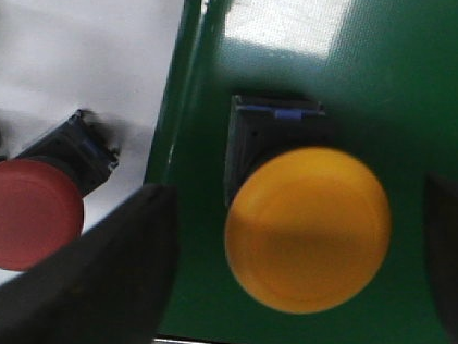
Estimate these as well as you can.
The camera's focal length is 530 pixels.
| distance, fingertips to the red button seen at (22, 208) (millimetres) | 108 |
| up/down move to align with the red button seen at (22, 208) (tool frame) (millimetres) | down: 24 |
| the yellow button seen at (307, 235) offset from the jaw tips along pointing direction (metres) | 0.006 |
